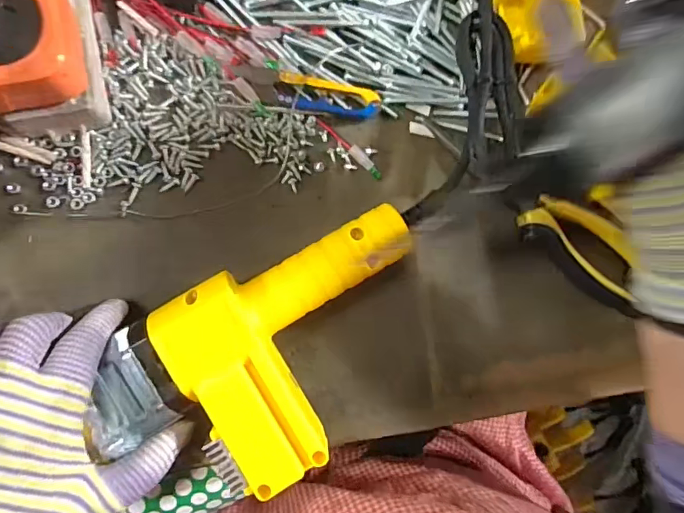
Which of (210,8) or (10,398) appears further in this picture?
(210,8)

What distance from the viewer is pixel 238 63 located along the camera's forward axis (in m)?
0.30

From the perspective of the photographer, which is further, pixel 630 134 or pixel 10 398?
pixel 10 398

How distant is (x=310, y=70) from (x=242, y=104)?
5.2 centimetres

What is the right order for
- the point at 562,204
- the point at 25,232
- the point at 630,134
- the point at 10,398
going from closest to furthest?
1. the point at 630,134
2. the point at 10,398
3. the point at 25,232
4. the point at 562,204

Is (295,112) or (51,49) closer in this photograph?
(51,49)

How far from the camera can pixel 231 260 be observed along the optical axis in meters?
0.31

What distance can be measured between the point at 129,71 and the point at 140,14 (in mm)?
38

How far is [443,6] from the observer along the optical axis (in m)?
0.33

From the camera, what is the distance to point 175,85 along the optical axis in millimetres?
296

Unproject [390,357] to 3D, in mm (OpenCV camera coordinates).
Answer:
(32, 67, 311)

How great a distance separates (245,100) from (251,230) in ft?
0.27

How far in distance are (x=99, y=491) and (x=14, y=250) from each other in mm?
153

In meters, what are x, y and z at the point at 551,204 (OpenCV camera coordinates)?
(0.137, -0.034, 0.316)

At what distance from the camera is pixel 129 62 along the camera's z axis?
0.955ft

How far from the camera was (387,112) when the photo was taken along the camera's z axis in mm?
321

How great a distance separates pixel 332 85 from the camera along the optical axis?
0.31 meters

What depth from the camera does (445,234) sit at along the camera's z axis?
32.0 centimetres

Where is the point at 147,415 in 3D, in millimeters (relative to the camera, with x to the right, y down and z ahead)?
(-109, 88, 253)

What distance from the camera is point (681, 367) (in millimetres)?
240

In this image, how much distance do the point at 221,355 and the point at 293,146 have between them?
0.14 meters

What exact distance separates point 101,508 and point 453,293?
23.9 cm

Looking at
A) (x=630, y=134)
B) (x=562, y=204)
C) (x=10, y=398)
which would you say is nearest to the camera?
(x=630, y=134)
